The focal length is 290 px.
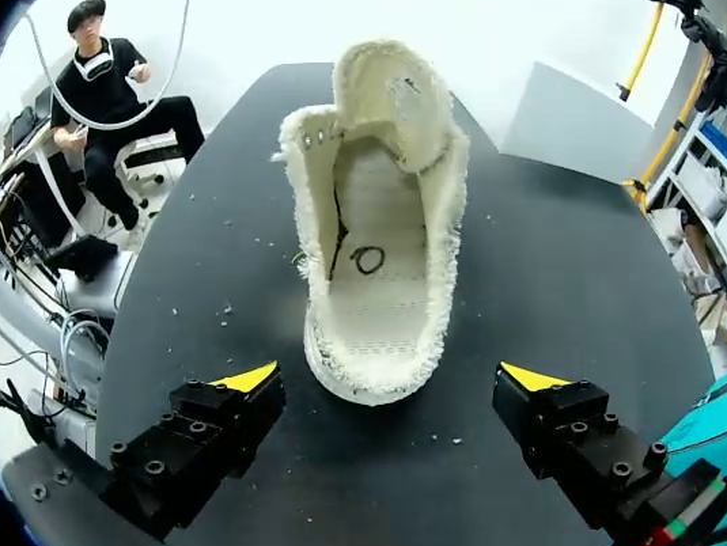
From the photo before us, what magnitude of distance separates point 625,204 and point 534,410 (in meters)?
0.470

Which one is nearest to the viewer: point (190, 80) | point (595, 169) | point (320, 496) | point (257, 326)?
point (320, 496)

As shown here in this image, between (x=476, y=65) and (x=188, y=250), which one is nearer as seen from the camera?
(x=188, y=250)

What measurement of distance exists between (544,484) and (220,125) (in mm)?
503

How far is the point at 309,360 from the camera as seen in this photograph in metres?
0.153

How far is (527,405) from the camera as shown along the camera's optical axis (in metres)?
0.072

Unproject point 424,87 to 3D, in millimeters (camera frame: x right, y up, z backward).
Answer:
(32, 103, -133)

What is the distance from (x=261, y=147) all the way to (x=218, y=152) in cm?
5.5

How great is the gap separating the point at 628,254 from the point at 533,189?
15.4 centimetres

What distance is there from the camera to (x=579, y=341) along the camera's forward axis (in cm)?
17.5

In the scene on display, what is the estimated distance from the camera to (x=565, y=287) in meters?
0.204

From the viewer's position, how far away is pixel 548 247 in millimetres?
230

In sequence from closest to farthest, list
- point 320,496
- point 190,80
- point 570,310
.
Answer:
point 320,496 → point 570,310 → point 190,80

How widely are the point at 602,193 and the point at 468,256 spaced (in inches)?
12.33

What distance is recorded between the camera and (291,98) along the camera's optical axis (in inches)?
14.88

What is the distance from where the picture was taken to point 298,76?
0.453 meters

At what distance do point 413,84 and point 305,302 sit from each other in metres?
0.152

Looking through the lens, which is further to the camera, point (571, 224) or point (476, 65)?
point (476, 65)

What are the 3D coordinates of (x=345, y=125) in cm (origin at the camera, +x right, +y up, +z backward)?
(-1.3, 9.7, -17.1)

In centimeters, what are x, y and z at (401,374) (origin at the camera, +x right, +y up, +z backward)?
(1.5, -4.3, -11.5)

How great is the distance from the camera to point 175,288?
0.593 ft

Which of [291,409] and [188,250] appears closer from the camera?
[291,409]

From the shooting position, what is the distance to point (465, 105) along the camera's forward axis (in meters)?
0.407
